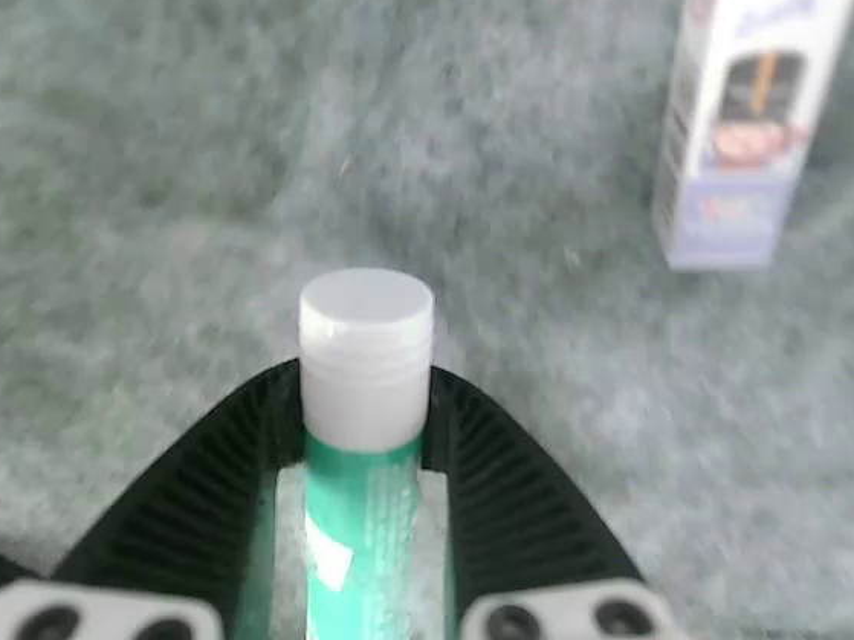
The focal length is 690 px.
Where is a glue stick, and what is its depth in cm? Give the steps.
Pixel: (373, 463)
Opposite edges: (306, 454), (419, 454)
Apparent size = 419 - 306 = 113 px
Physical size ≈ 1.9 cm
Depth = focal length * physical size / apparent size = 690 * 1.9 / 113 = 11.6 cm
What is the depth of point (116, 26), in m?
0.110
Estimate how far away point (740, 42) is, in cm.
9.0
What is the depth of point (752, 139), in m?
0.099
